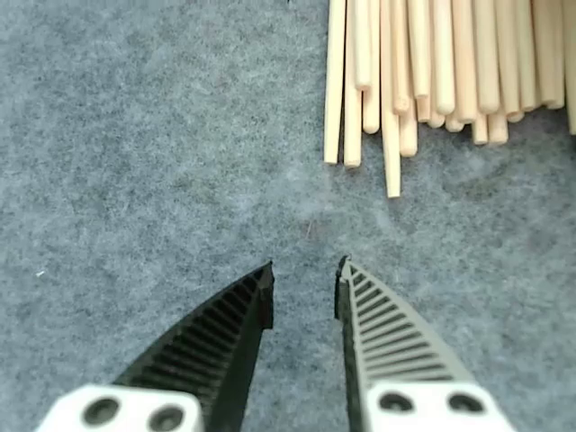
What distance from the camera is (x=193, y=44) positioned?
0.548ft

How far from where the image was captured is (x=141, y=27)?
0.171 meters

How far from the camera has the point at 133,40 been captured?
0.171 m

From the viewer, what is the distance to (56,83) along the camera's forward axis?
174 mm

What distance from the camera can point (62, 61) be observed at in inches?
6.88
